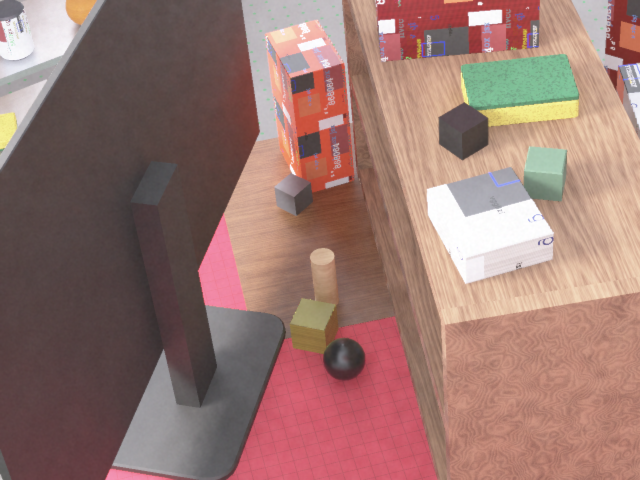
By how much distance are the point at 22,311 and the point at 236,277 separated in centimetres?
51.9

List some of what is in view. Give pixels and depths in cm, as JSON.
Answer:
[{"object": "ball", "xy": [344, 359], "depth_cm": 145.2}]

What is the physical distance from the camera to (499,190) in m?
1.20

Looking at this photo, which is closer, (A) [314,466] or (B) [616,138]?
(B) [616,138]

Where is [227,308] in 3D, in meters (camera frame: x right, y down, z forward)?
(-0.097, 0.072, 1.554)

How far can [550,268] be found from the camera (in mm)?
1174

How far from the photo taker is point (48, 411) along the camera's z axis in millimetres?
1166

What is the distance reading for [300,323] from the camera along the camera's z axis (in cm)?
149.2

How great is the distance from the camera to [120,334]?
4.257 feet

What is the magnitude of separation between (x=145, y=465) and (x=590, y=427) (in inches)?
16.90

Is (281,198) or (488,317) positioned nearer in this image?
(488,317)

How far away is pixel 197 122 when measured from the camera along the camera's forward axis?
4.690ft

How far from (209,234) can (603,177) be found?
1.441ft

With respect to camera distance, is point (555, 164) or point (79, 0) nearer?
point (555, 164)

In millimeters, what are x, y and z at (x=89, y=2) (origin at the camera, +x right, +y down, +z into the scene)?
(-491, -506, 3158)

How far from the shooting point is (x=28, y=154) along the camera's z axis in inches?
42.38

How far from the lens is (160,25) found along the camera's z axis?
1.30 m

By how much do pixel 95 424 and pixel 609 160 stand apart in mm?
492
